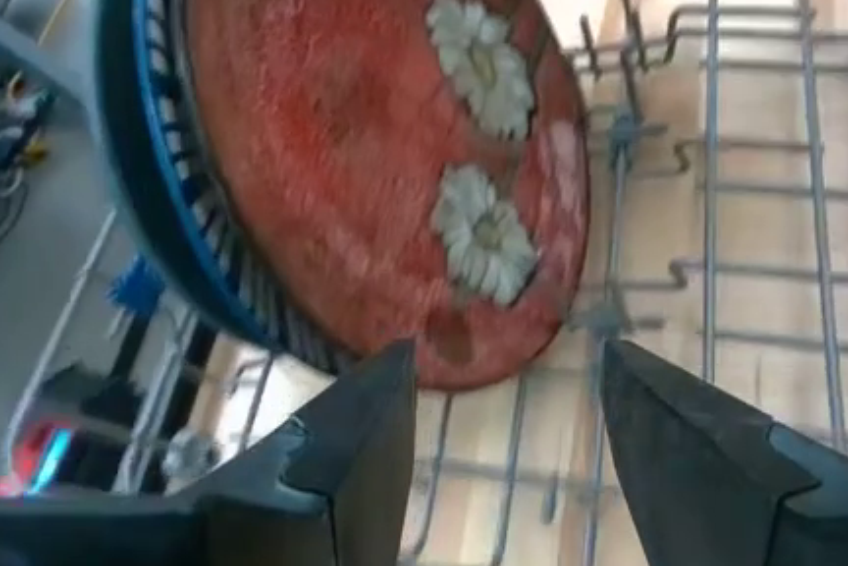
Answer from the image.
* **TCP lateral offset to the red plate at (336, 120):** 5.1 cm left.
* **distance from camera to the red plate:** 22.0 cm.
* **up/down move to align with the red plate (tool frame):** 2.4 cm up.
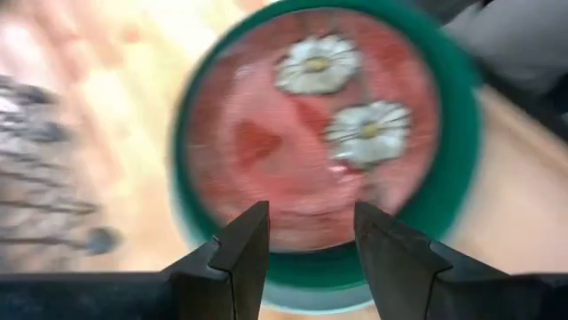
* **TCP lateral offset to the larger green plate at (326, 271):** 1.7 cm right.
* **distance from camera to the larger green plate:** 19.9 cm.
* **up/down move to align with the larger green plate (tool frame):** 8.4 cm down.
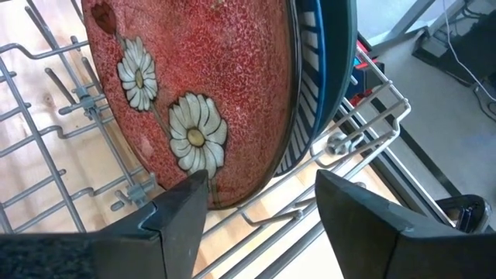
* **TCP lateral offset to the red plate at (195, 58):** 4.2 cm left.
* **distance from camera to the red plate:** 15.6 cm.
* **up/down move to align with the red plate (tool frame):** 4.6 cm up.
